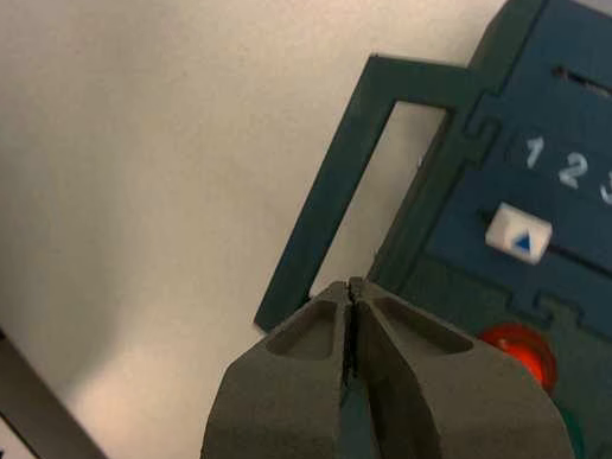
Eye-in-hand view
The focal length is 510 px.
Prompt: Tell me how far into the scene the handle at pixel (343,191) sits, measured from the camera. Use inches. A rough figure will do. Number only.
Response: 8

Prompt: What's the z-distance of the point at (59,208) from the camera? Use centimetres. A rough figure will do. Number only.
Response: 32

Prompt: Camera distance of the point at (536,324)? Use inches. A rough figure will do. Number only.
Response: 7

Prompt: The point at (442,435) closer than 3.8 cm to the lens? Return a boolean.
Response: False

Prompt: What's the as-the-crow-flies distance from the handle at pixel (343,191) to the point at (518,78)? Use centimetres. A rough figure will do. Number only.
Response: 7

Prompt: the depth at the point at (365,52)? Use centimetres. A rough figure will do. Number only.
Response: 26

